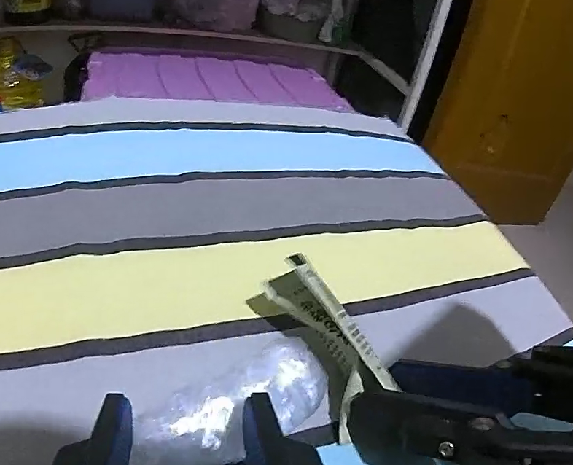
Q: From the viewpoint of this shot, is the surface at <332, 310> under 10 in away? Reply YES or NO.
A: YES
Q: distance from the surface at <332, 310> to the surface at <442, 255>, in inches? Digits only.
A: 4.7
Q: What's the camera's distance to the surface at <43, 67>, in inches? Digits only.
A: 37.5
